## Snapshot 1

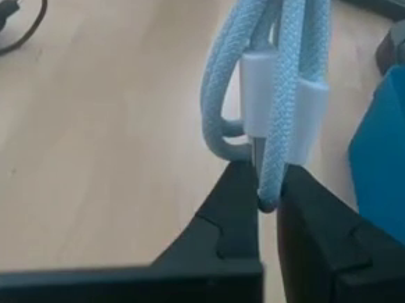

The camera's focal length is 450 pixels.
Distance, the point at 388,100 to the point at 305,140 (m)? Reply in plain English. roughly 0.203 meters
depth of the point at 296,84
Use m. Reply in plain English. The depth is 0.085 meters.
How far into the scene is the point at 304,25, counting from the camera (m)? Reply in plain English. Approximately 0.088 meters.
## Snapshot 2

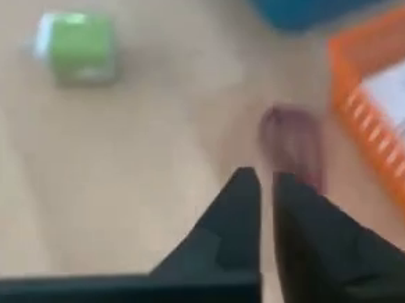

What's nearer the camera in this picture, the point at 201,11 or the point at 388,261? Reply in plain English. The nearer one is the point at 388,261.
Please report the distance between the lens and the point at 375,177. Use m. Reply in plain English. Close to 0.256 meters.
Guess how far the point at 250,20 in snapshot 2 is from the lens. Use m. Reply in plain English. Roughly 0.298 meters from the viewpoint.
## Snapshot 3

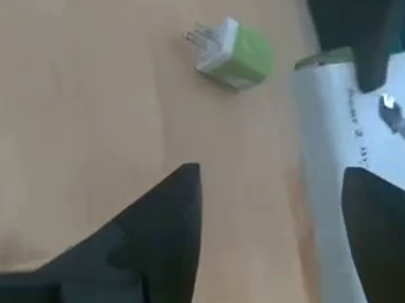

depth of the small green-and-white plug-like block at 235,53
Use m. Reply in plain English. Around 0.274 meters.
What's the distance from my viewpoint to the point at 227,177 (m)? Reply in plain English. The point at 227,177 sits about 0.296 meters away.
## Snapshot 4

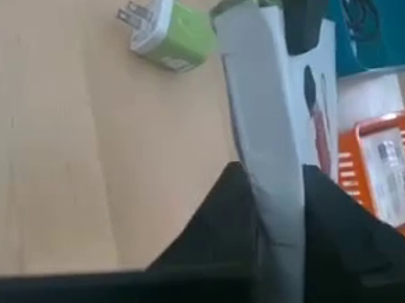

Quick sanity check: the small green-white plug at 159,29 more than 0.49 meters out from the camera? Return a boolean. false
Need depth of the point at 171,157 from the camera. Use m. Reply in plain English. Around 0.284 meters.
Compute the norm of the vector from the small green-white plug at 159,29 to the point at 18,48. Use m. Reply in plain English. approx 0.075 meters
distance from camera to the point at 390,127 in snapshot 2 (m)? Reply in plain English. It's roughly 0.209 meters from the lens.
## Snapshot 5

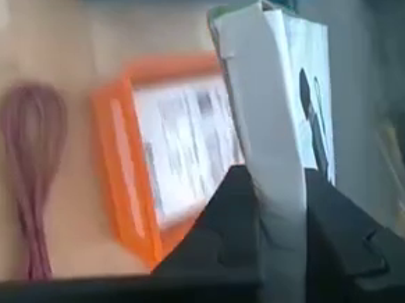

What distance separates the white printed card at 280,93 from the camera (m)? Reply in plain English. Estimated at 0.081 meters.
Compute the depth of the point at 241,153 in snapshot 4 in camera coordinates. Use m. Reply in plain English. About 0.085 meters from the camera.
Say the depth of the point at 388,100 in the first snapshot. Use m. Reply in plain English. 0.271 meters, roughly.
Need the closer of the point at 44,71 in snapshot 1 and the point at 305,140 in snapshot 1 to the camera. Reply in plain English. The nearer one is the point at 305,140 in snapshot 1.
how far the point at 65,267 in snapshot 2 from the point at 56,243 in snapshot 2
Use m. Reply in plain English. roughly 0.013 meters
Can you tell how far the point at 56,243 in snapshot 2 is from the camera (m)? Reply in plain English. The point at 56,243 in snapshot 2 sits about 0.237 meters away.
